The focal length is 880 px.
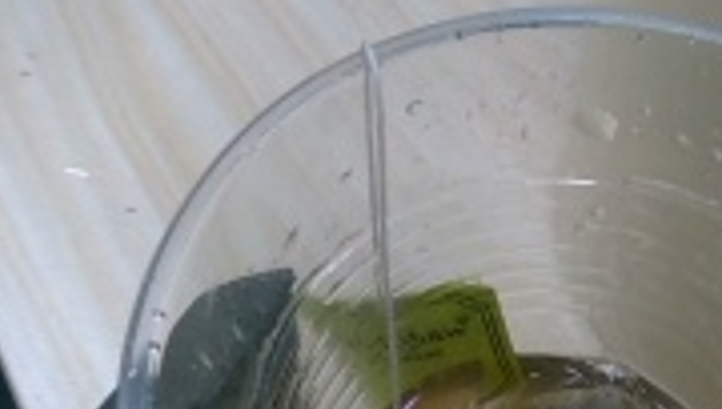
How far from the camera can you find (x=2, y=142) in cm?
23.8

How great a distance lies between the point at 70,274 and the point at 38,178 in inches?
1.28

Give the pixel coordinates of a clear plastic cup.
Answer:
(591, 62)

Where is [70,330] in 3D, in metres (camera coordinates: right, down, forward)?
(-0.063, 0.028, 0.200)

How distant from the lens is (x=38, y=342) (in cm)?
19.8

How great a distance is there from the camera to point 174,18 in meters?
0.27

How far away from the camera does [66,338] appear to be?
198 millimetres

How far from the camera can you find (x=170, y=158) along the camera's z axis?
9.09 inches

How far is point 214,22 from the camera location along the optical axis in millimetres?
264

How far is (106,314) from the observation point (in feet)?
0.66

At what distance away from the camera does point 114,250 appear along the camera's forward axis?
0.699 ft

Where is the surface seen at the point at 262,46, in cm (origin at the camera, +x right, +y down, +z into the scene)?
(-2.7, -4.5, 25.7)
